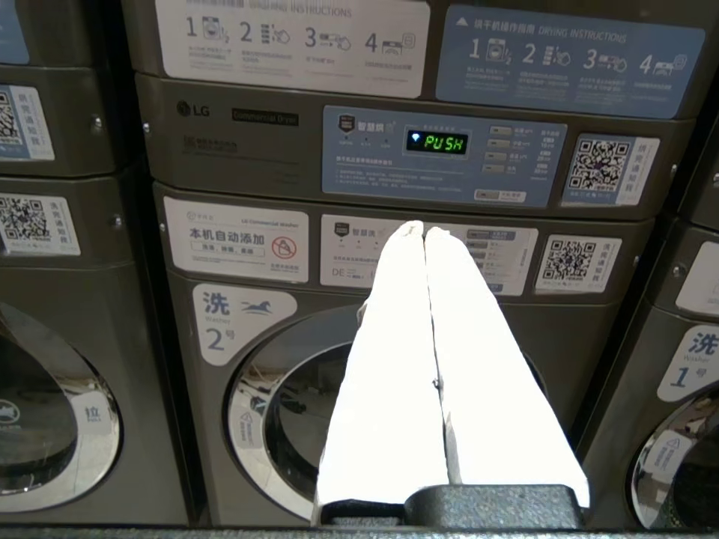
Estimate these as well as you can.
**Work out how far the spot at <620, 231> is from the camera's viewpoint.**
Around 0.639m

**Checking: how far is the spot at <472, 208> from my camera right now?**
Around 0.614m

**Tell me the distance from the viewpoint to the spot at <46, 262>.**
Around 0.696m

